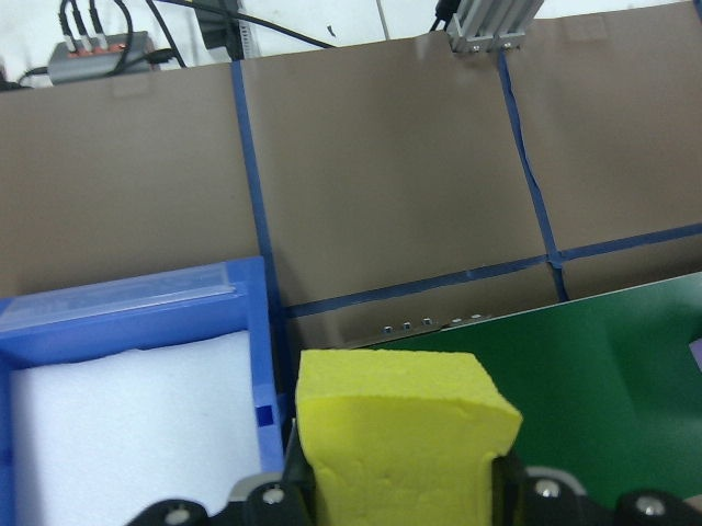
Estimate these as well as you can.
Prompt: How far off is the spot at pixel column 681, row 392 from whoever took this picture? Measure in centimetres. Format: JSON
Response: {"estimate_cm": 35.8}

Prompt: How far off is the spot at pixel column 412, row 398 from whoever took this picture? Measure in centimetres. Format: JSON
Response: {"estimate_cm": 11.8}

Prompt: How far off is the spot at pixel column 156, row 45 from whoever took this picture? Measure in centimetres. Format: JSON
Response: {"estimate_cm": 48.3}

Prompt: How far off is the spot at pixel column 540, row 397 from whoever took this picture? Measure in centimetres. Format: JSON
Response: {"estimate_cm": 34.9}

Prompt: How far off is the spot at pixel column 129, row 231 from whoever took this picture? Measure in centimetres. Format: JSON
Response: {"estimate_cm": 42.0}

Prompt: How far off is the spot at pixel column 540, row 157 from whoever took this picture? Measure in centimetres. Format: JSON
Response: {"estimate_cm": 46.5}

